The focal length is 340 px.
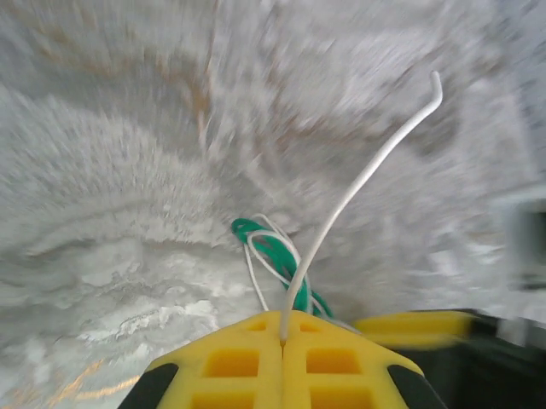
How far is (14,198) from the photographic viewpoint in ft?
0.38

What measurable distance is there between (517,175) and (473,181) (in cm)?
9.7

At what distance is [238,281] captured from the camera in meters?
0.16

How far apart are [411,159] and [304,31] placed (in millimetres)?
120

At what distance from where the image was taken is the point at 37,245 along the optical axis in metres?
0.12

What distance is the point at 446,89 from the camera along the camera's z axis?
29.2cm

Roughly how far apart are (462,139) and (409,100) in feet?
0.26

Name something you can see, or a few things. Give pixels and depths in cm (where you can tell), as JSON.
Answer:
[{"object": "white cable", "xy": [359, 183]}, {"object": "green cable", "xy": [273, 251]}, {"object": "marbled tabletop", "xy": [102, 213], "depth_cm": 13.1}]

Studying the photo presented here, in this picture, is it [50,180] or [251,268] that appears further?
[251,268]

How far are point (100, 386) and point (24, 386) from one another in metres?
0.02

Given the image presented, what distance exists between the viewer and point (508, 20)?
1.389ft

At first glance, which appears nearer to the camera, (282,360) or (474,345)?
(282,360)

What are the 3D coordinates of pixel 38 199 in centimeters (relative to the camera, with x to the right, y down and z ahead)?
(-8.6, -0.2, 12.0)

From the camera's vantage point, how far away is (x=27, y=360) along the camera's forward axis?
11.3 centimetres

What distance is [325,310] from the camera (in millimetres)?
187

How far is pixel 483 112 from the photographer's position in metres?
0.33

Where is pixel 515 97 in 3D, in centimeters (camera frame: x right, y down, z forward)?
(27.3, -12.3, 37.8)

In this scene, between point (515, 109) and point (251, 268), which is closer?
point (251, 268)
